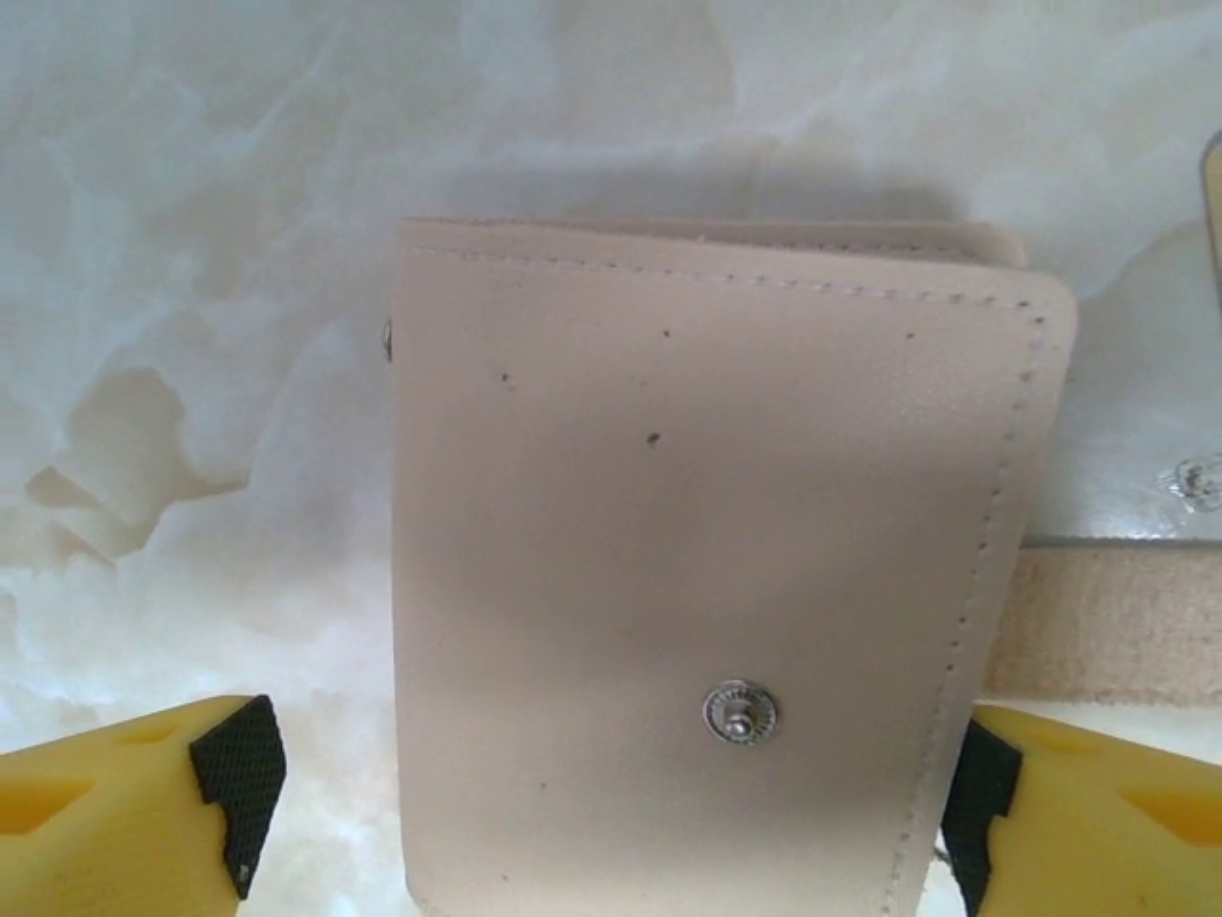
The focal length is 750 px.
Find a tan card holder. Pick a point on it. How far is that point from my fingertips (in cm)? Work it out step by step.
Where the fingertips would meet: pixel (604, 739), depth ≈ 9.4 cm
Tan card holder: pixel (718, 463), depth ≈ 7.8 cm
Forward = object depth − fingertip depth = 7.8 − 9.4 = -1.6 cm
Right of the fingertips ≈ 1.2 cm
Down from the fingertips ≈ -3.4 cm
Total distance = √(forward² + right² + down²) = √((-1.6)² + 1.2² + (-3.4)²) = 3.9 cm
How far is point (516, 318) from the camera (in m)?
0.080
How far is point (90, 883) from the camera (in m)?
0.061
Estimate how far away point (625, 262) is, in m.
0.075
